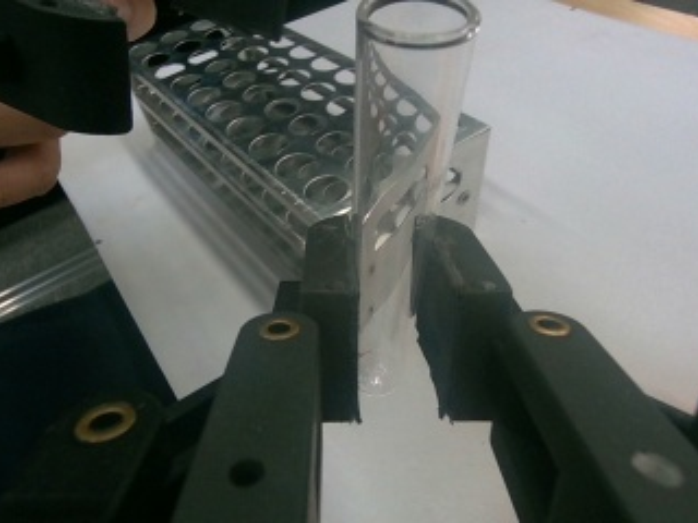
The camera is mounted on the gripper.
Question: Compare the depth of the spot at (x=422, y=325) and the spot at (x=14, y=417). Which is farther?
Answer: spot at (x=14, y=417)

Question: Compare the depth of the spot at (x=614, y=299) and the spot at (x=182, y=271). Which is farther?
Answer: spot at (x=182, y=271)

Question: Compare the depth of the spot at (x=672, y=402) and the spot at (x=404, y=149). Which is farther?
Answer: spot at (x=672, y=402)

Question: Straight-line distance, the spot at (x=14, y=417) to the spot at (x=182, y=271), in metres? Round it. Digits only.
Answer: 0.13

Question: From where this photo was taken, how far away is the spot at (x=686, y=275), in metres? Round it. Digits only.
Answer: 0.24

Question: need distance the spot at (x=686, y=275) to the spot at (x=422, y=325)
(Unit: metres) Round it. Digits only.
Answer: 0.22

